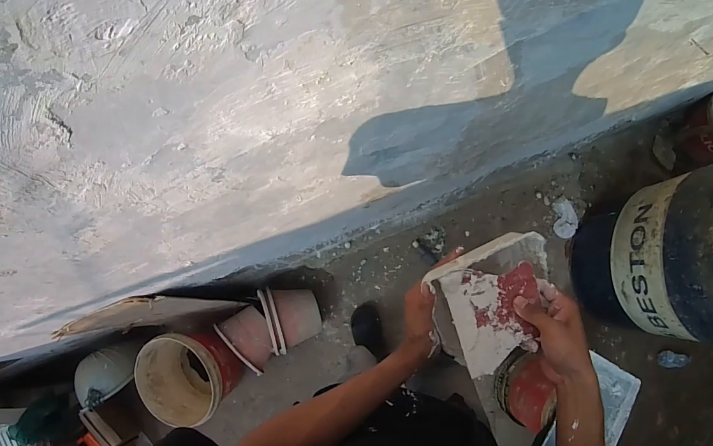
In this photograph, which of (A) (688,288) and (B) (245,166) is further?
(A) (688,288)

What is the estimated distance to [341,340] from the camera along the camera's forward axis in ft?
4.77

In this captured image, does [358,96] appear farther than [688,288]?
No

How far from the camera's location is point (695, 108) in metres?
1.37

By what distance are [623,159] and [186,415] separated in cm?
212.4

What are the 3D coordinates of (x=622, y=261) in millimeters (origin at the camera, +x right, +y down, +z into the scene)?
(873, 124, 1068)

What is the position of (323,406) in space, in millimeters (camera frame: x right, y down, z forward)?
(-39, 199, 395)

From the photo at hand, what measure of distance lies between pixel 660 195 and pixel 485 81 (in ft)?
3.06

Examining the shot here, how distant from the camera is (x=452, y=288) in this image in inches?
16.22

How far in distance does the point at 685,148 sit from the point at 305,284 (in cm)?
201.5

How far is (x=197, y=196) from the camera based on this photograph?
17.96 inches

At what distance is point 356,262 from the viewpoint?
1.47 m

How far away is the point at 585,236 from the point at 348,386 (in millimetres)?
1475

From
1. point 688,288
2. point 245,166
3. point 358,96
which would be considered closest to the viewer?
point 358,96

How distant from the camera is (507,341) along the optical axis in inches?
15.70

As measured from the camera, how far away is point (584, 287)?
4.741 ft

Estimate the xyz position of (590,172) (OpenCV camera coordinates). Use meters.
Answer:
(1.037, -0.235, 1.515)

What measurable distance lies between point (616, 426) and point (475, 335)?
970mm

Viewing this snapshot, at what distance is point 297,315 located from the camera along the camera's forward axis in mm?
1304

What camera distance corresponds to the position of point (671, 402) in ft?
4.43

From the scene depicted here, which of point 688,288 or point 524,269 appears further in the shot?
point 688,288

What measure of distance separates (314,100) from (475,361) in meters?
0.32

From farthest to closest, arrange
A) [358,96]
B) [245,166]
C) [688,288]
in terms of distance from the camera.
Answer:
[688,288] → [245,166] → [358,96]
